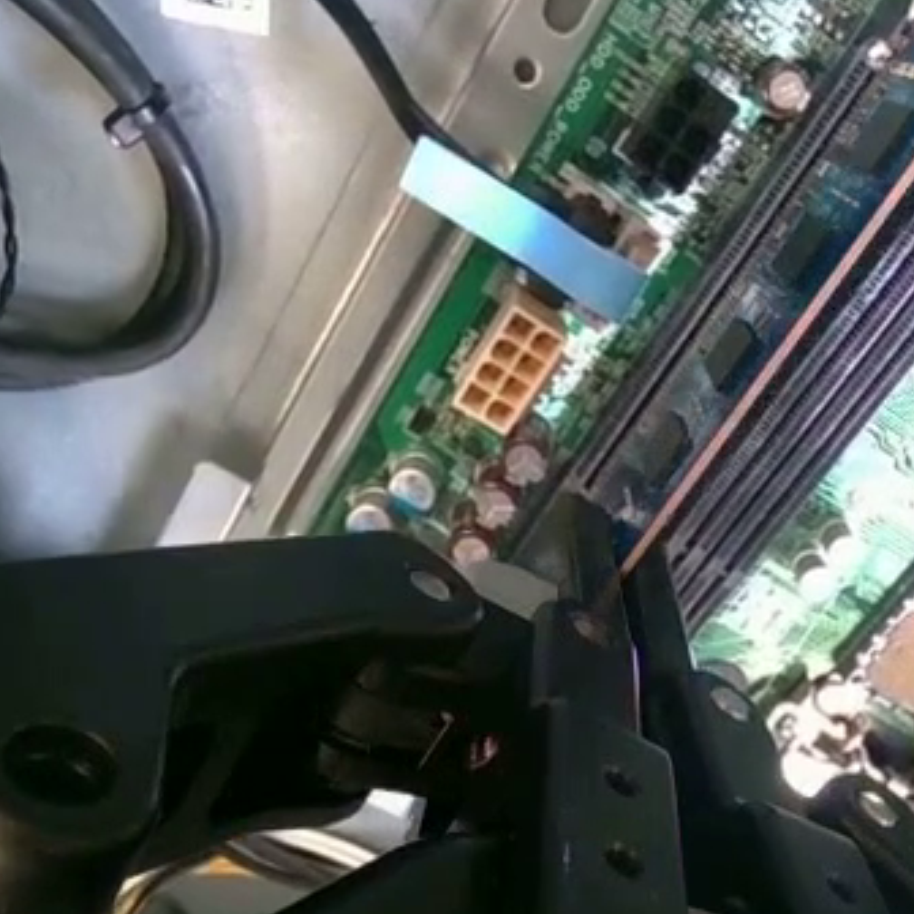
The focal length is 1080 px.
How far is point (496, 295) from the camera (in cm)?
16.6
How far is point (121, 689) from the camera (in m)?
0.076
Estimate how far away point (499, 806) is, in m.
0.097
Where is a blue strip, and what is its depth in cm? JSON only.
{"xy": [444, 180], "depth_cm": 14.4}
